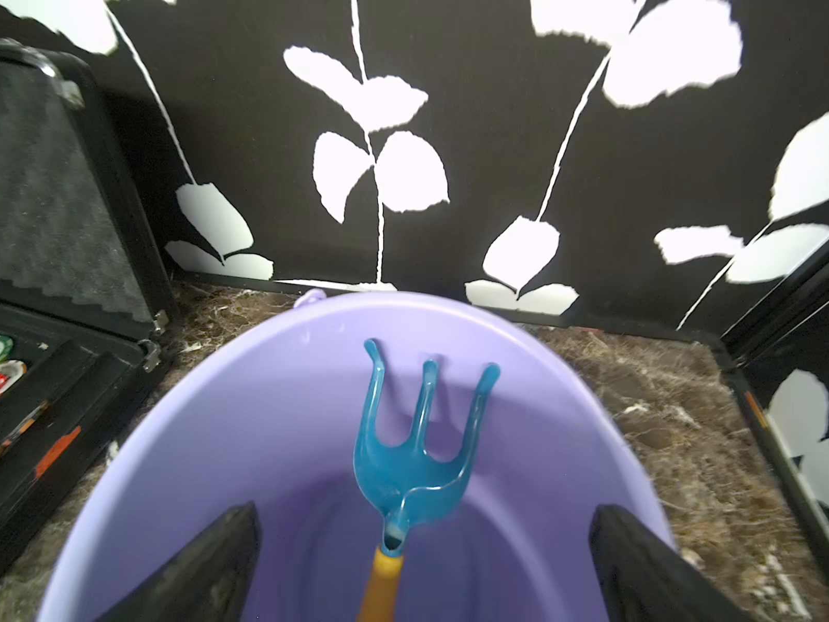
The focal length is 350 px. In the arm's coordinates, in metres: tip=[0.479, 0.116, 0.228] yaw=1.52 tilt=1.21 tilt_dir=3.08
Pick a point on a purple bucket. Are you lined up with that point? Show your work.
Purple bucket: pixel (251, 430)
Where the gripper would land if lowered vertically: (410, 610)
Offset right in the picture ~ -0.089 m
Offset up in the picture ~ 0.058 m
Picture right, in the arm's axes = (cos(yaw), sin(yaw)) = (cos(1.52), sin(1.52)) = (0.051, 0.999)
Picture up, in the arm's axes = (-sin(yaw), cos(yaw)) = (-0.999, 0.051)
Move = offset right * picture right + offset up * picture up = -0.089 * (0.051, 0.999) + 0.058 * (-0.999, 0.051) = (-0.062, -0.086) m
Goal = tip + move = (0.479, 0.116) + (-0.062, -0.086) = (0.417, 0.030) m
Length of the move = sqrt((-0.062)**2 + (-0.086)**2) = 0.106 m
Lined up (within 0.02 m)? 0.106 >= 0.02, so no
